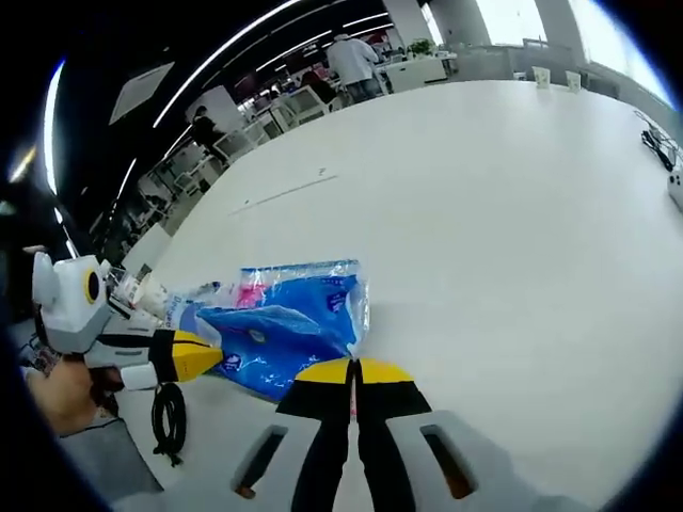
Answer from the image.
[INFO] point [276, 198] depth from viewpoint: 15.6 in
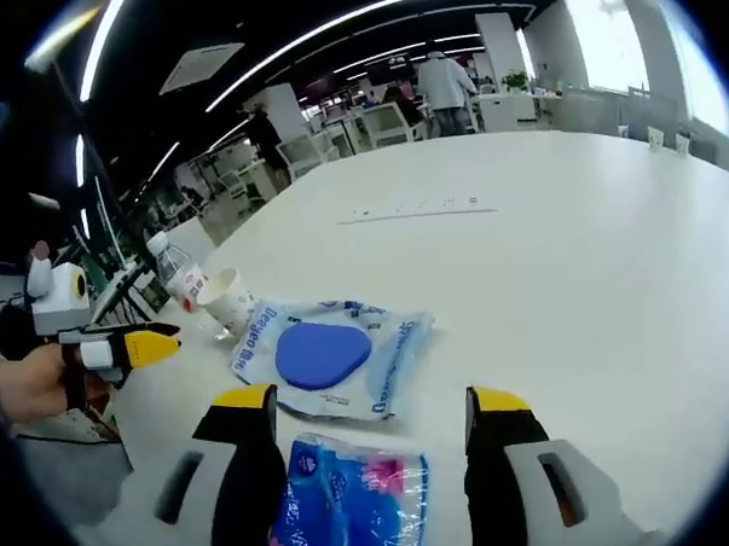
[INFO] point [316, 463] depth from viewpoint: 5.9 in
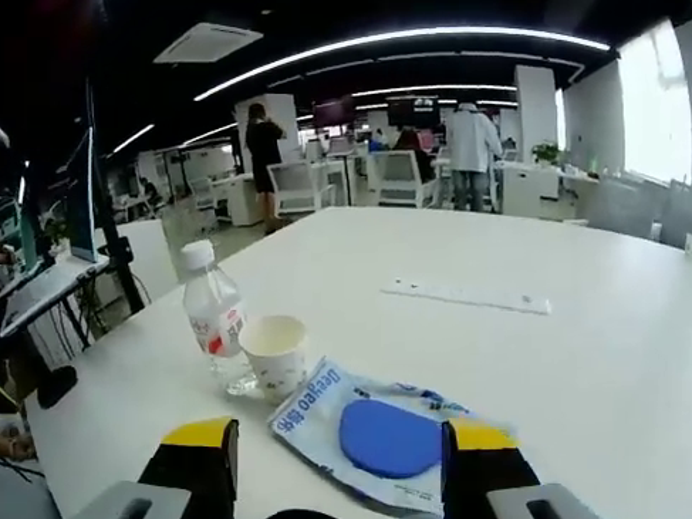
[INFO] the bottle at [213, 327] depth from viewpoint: 10.6 in
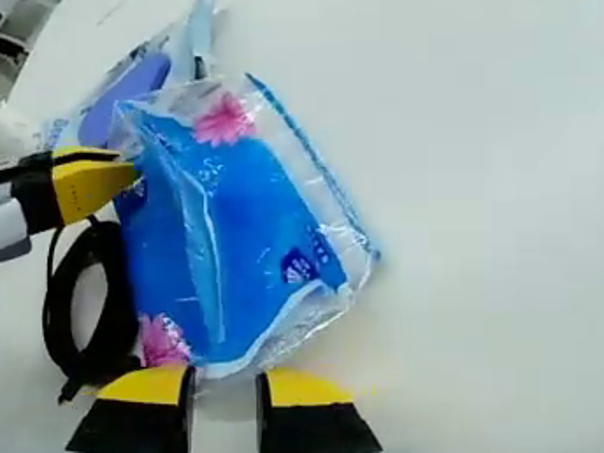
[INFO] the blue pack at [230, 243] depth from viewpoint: 5.4 in
